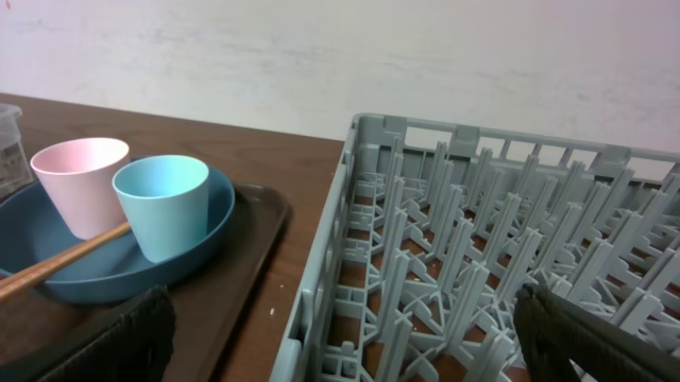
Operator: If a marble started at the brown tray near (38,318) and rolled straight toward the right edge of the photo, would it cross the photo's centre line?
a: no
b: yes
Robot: b: yes
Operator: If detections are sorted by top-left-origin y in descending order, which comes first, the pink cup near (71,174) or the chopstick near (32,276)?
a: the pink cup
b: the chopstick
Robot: b: the chopstick
